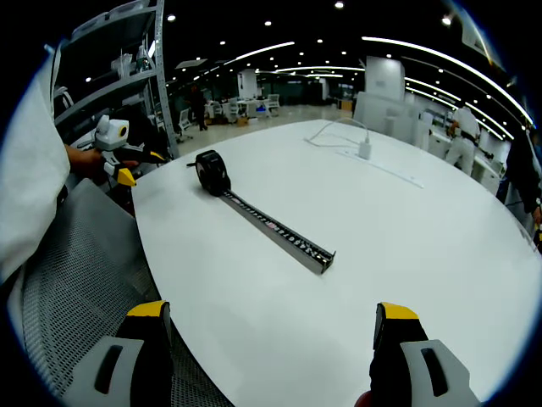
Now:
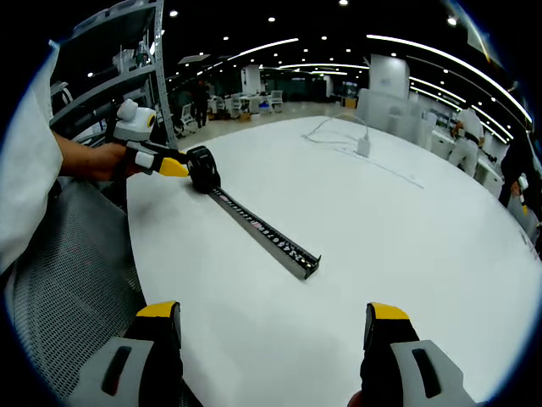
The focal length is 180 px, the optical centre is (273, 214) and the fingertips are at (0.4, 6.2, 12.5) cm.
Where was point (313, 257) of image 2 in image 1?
[328, 253]
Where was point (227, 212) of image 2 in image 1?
[240, 214]
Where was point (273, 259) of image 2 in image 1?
[290, 257]
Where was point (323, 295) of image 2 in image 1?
[338, 288]
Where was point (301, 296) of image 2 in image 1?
[313, 292]
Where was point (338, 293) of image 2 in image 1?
[351, 287]
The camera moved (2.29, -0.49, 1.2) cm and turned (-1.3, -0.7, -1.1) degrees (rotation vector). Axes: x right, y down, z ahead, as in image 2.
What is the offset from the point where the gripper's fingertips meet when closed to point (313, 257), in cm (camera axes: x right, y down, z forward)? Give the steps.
In image 1: (328, 253)
Lens distortion: too large to triangulate
Estimated depth: about 19.9 cm
Right of the camera: about 4.7 cm
Down from the camera: about 4.9 cm
From the fingertips = (right, down, depth) - fingertips = (4.7, 4.9, 19.9) - (0.4, 6.2, 12.5) = (4.3, -1.3, 7.4) cm
If I closed now, would that point be between the fingertips? no
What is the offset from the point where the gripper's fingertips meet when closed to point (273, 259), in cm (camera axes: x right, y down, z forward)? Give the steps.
In image 1: (290, 257)
Lens distortion: small
With the camera's turn undone = (290, 257) rotated by (1.3, 0.7, 1.1) degrees = (291, 253)
Parallax in x = 291 - 273 = 18 px
Pixels from centre = 291 - 273 = 18 px
Depth = (focal length * move right - pixels from centre * move ahead) / parallax = (180 * 2.29 - 18 * 1.2) / 18 = (412.2 - 21.6) / 18 = 390.6 / 18 = 21.7 cm
Right of the camera = (x - centre x) * depth / focal length = (273 - 273) * 21.7 / 180 = 0.0 cm
Down from the camera = (y - centre y) * depth / focal length = (259 - 214) * 21.7 / 180 = 5.4 cm
From the fingertips = (right, down, depth) - fingertips = (0.0, 5.4, 21.7) - (0.4, 6.2, 12.5) = (-0.4, -0.8, 9.2) cm
If I closed now, would that point be between the fingertips? no
